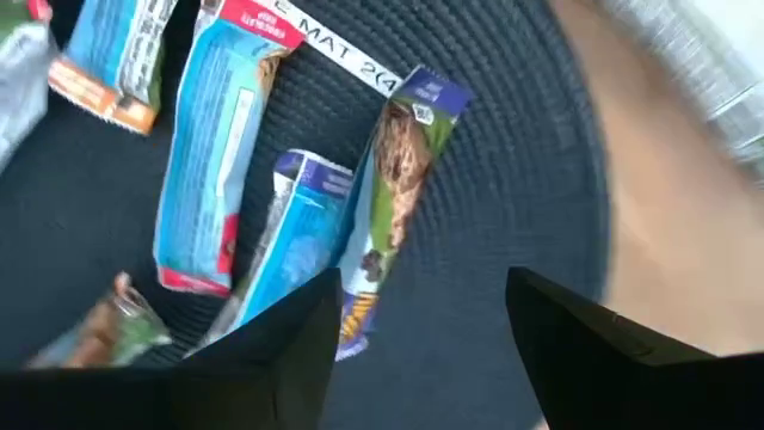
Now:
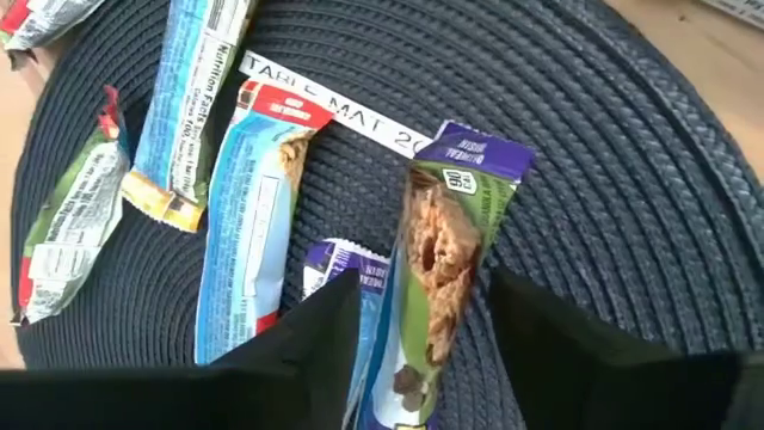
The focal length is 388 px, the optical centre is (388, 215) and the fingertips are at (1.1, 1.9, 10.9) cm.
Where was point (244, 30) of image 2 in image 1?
out of view
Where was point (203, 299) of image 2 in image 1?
[168, 197]
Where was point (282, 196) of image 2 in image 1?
[255, 108]
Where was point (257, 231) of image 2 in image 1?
[231, 138]
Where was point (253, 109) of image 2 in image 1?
[222, 16]
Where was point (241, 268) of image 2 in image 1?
[214, 171]
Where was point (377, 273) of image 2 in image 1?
[339, 181]
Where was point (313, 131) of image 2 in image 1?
[288, 51]
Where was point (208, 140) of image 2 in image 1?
[164, 41]
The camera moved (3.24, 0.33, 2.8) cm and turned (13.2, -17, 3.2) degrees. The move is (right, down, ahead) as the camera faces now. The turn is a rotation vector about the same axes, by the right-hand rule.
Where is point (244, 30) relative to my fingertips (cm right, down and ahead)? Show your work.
Same point in image 1: out of view, so can't triangulate
Estimated depth ≈ 14.3 cm
Right of the camera = (x − centre x) × depth ÷ focal length = (244 − 388) × 14.3 ÷ 388 = -5.3 cm
Down from the camera = (y − centre y) × depth ÷ focal length = (30 − 215) × 14.3 ÷ 388 = -6.8 cm
From the fingertips = (right, down, depth) − fingertips = (-5.3, -6.8, 14.3) − (1.1, 1.9, 10.9) = (-6.4, -8.7, 3.4) cm
Between the fingers? no
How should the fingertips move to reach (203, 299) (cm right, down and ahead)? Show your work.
Same point in image 1: (168, 197)
Lens distortion: small
Corrected for the turn = (168, 197) rotated by (-13.2, 17, -3.2) degrees = (301, 293)
Disparity in x = 301 − 203 = 98 px
Pixels from centre = 301 − 388 = -87 px
Depth = (focal length × move right − pixels from centre × move ahead) ÷ disparity = (388 × 3.24 − (-87) × 2.8) ÷ 98 = (1257.12 − (-243.6)) ÷ 98 = 1500.72 ÷ 98 = 15.3 cm
Right of the camera = (x − centre x) × depth ÷ focal length = (203 − 388) × 15.3 ÷ 388 = -7.3 cm
Down from the camera = (y − centre y) × depth ÷ focal length = (299 − 215) × 15.3 ÷ 388 = 3.3 cm
From the fingertips = (right, down, depth) − fingertips = (-7.3, 3.3, 15.3) − (1.1, 1.9, 10.9) = (-8.4, 1.4, 4.4) cm
Between the fingers? no
